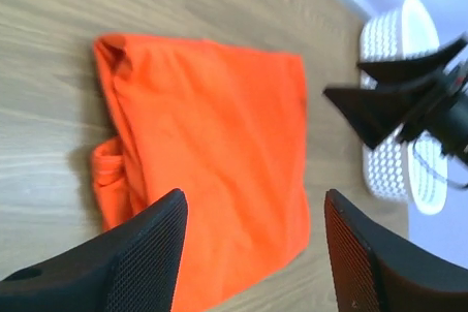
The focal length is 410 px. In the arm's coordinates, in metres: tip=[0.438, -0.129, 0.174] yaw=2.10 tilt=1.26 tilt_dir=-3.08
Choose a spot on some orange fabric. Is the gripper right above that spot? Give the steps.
Orange fabric: at (209, 115)
Going straight down, the gripper lands at: (34, 197)
Error right in the picture ~ 0.124 m
Error up in the picture ~ 0.069 m
Picture right, in the arm's axes = (cos(yaw), sin(yaw)) = (cos(2.10), sin(2.10)) = (-0.505, 0.863)
Picture up, in the arm's axes = (-sin(yaw), cos(yaw)) = (-0.863, -0.505)
Move = error right * picture right + error up * picture up = 0.124 * (-0.505, 0.863) + 0.069 * (-0.863, -0.505) = (-0.122, 0.072) m
New position = tip + move = (0.438, -0.129) + (-0.122, 0.072) = (0.316, -0.057) m
Distance to move = sqrt((-0.122)**2 + 0.072**2) = 0.142 m
Lined up (within 0.02 m)? 0.142 >= 0.02, so no
